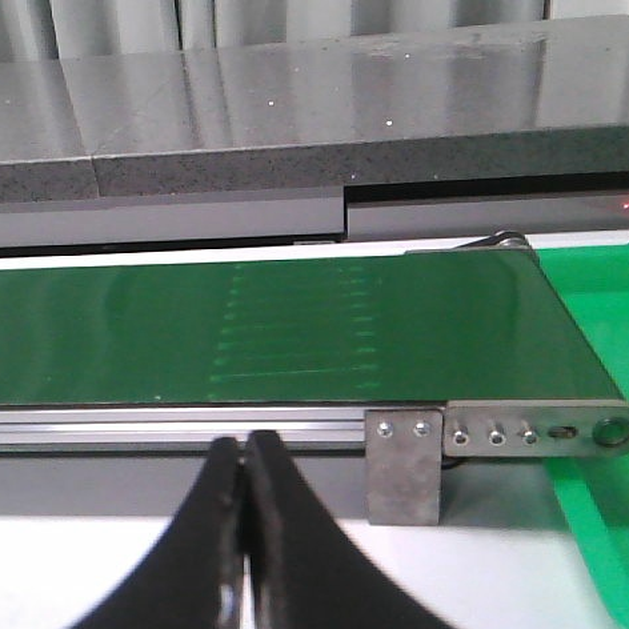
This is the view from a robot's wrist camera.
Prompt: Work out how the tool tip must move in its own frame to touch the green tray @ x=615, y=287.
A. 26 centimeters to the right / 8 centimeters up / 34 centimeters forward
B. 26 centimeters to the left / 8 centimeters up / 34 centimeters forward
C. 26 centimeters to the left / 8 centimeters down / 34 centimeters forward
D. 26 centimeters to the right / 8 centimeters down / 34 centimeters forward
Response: D.

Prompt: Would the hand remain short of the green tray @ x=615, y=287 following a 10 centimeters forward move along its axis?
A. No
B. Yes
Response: B.

